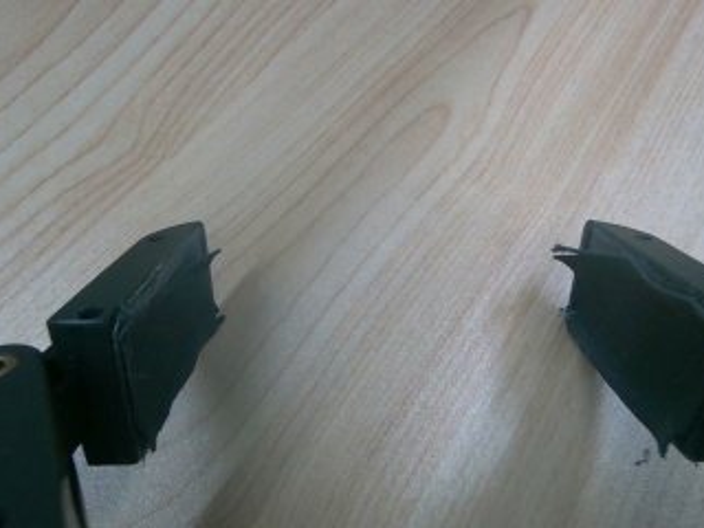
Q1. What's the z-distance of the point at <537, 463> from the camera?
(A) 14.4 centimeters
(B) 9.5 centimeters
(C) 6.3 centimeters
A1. (B)

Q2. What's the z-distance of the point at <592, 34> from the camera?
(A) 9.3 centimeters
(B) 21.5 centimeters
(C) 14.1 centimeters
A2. (C)

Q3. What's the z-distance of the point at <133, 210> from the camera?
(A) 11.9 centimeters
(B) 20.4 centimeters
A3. (A)

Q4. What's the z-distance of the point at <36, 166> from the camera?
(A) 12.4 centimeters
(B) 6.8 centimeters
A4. (A)

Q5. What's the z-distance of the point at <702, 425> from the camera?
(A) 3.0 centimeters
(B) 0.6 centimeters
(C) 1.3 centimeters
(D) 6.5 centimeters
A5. (D)

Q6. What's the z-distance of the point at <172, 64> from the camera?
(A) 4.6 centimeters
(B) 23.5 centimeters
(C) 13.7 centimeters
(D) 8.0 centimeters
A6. (C)

